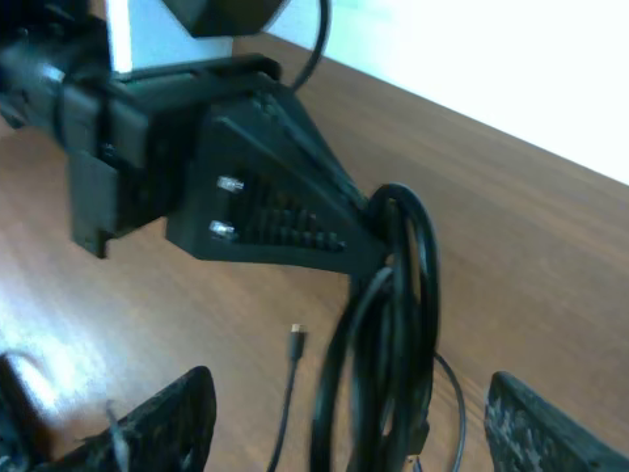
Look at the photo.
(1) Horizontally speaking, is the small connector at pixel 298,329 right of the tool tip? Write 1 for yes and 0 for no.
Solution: 0
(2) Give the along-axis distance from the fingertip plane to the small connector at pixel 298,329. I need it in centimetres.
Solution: Estimated 32.4 centimetres.
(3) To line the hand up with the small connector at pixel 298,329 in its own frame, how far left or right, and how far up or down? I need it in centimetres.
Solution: Move the gripper 6.6 centimetres to the left and 22.7 centimetres down.
